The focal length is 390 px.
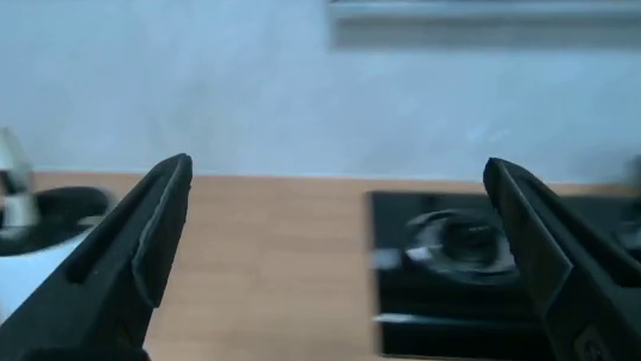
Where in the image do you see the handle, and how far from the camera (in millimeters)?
[4,167], 380 millimeters

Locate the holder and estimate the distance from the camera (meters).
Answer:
(28,256), 0.356 meters

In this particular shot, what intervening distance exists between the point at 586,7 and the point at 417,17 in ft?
0.915

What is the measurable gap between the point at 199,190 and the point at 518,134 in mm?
722

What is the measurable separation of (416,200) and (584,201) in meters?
0.362

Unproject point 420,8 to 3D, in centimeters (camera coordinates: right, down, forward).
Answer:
(17.1, -29.6, 67.4)

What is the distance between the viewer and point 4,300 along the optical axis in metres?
0.354

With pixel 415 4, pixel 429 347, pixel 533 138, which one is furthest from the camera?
pixel 533 138

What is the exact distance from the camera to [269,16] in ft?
2.537

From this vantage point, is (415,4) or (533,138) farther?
(533,138)

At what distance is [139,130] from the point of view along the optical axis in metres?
0.908

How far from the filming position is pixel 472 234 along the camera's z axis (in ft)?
2.302

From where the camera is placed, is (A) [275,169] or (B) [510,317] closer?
(B) [510,317]

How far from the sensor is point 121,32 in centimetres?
80.3

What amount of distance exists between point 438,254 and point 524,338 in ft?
0.595

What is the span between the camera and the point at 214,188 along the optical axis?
0.871 meters

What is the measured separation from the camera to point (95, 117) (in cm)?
89.7

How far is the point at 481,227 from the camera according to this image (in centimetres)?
71.6

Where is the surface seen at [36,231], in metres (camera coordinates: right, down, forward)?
(-0.297, 0.053, 0.401)
